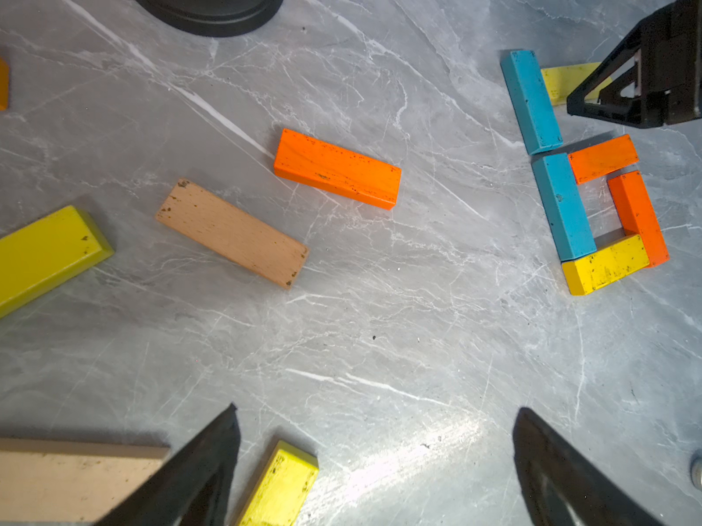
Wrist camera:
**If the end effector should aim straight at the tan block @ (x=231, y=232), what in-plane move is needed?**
left: 9.2 cm, then up: 1.8 cm

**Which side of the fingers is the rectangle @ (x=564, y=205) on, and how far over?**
right: 16.6 cm

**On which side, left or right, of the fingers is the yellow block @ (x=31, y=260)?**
left

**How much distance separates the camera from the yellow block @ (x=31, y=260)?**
15.7 cm

